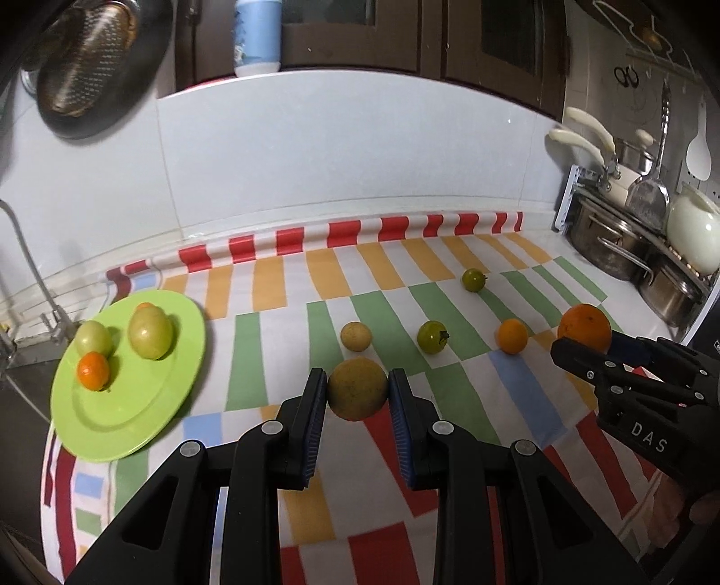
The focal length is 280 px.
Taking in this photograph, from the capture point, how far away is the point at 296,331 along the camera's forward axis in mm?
263

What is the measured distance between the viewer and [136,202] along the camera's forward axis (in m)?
0.27

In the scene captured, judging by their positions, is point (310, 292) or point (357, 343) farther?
point (310, 292)

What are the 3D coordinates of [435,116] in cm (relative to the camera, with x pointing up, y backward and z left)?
(27.0, -31.5, -11.2)

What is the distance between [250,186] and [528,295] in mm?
392

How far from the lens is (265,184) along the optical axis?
1.055 ft

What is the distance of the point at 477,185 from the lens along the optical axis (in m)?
0.41

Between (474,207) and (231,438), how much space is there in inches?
18.68

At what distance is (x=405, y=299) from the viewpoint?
0.30 m

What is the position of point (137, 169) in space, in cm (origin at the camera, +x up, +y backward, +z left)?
(17.7, -24.0, 28.4)

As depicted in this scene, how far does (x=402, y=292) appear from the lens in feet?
1.03

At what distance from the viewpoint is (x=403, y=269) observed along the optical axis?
0.35 m

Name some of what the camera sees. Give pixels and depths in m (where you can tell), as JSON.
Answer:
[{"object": "dull yellowish round fruit", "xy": [357, 389], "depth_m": 0.109}, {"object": "small tan ball", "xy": [356, 335], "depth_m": 0.237}, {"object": "striped cloth", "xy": [450, 360], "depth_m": 0.239}, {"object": "green plate", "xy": [90, 419]}, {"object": "little orange", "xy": [512, 335], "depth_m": 0.232}]

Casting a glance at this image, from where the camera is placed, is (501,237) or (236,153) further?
(501,237)

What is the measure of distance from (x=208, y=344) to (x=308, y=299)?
119 millimetres

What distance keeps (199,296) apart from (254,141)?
20.4cm

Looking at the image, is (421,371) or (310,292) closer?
(421,371)

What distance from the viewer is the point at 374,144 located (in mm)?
327
